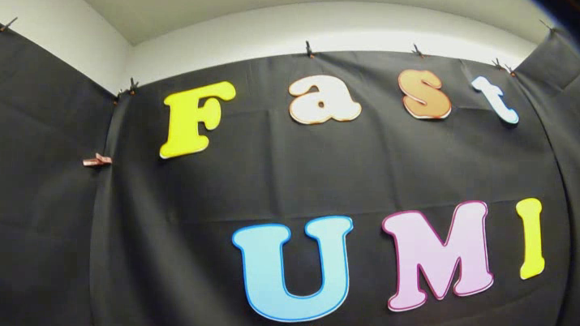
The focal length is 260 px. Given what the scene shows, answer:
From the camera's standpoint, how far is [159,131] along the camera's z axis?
936 millimetres

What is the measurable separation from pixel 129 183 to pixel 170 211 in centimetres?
22.2

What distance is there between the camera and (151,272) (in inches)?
25.40

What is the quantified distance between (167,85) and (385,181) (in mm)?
1021

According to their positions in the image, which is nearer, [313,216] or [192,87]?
[313,216]

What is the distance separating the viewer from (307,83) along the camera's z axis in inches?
35.86

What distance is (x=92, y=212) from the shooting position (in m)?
0.728

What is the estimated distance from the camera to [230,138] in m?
0.861

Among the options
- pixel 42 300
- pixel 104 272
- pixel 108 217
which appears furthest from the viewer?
pixel 108 217

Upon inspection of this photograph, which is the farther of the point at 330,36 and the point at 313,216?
the point at 330,36

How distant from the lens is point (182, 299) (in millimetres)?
594

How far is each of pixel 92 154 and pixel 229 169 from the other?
59.9cm

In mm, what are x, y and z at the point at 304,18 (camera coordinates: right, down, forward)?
(110, -846, 1130)

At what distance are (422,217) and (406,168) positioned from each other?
0.165 meters

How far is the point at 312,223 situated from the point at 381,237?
0.194 metres

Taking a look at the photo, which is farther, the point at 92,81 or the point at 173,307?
the point at 92,81

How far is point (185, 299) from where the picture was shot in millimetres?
593

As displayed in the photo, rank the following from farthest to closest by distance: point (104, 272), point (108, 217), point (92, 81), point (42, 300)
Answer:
point (92, 81), point (108, 217), point (104, 272), point (42, 300)

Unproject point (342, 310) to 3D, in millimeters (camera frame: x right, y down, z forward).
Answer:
(149, 404, 541)

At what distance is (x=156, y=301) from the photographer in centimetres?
59.5

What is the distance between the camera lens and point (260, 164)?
79.2 cm

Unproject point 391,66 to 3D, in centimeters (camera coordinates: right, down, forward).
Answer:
(39.9, -43.5, 89.1)

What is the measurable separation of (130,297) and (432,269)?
0.918 m
